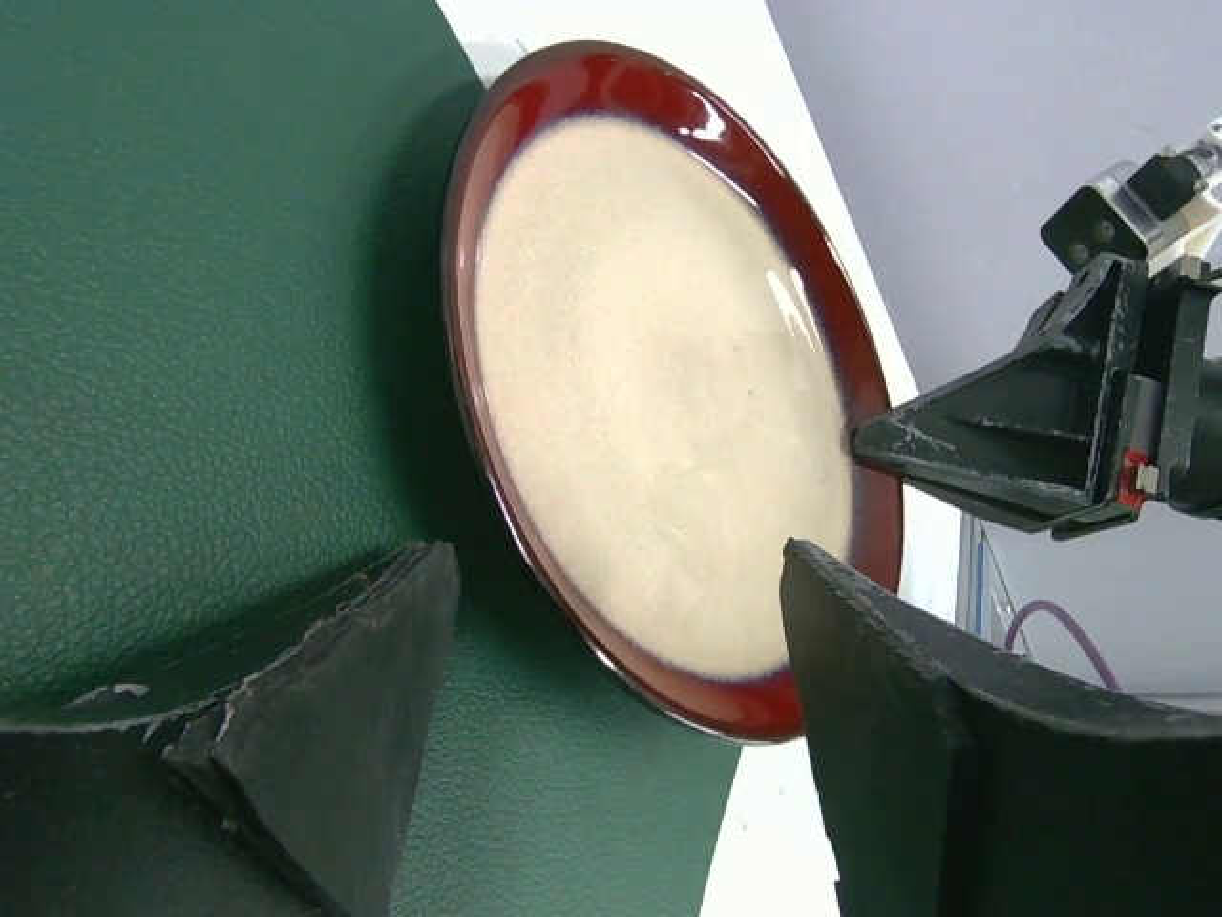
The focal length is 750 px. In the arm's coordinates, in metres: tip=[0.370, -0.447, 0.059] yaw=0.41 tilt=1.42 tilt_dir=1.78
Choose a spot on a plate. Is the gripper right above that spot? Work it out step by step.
Plate: pixel (575, 86)
Spot straight below the gripper: (487, 585)
Offset right in the picture ≈ -0.009 m (measured in the arm's xy plane; from this camera angle, the point appears right of the landing spot)
Offset up in the picture ≈ 0.135 m
Picture right, in the arm's axes = (cos(yaw), sin(yaw)) = (cos(0.41), sin(0.41)) = (0.917, 0.399)
Picture up, in the arm's axes = (-sin(yaw), cos(yaw)) = (-0.399, 0.917)
Move = offset right × picture right + offset up × picture up = -0.009 × (0.917, 0.399) + 0.135 × (-0.399, 0.917) = (-0.062, 0.120) m
Goal = tip + move = (0.370, -0.447) + (-0.062, 0.120) = (0.308, -0.327) m
Distance to move = √((-0.062)² + 0.120²) = 0.135 m
Lined up (within 0.02 m)? 0.135 ≥ 0.02, so no
